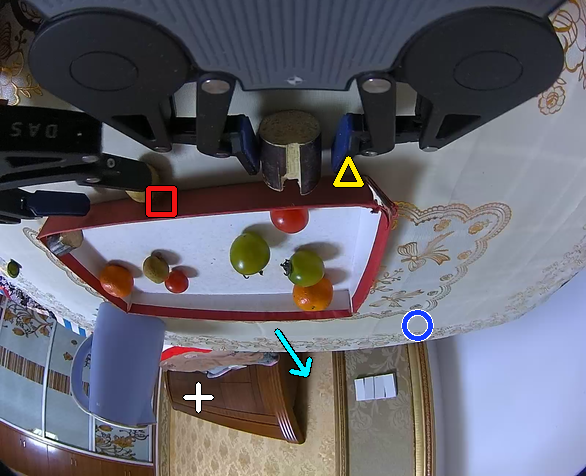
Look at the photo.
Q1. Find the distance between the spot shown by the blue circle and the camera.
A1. That's 49.0cm.

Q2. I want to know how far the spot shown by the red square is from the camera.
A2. 18.1cm, roughly.

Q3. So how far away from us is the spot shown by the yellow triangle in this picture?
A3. It's 17.8cm away.

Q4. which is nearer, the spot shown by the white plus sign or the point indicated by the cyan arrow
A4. The point indicated by the cyan arrow, I think.

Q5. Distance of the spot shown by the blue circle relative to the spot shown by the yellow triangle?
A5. Approximately 43.9cm.

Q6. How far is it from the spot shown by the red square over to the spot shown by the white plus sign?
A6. I get 206.0cm.

